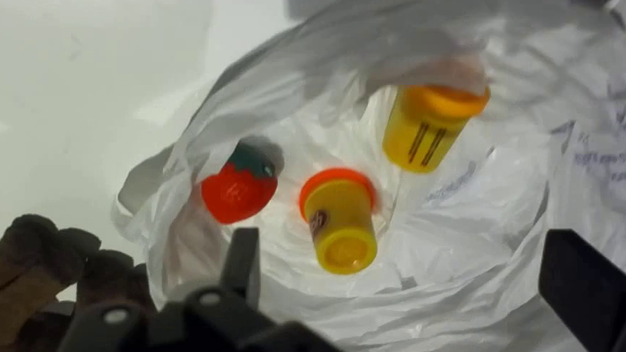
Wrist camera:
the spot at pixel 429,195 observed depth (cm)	36.0
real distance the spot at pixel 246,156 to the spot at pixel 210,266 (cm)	8.9
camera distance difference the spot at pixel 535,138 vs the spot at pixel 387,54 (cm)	9.4
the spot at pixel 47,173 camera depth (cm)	33.1
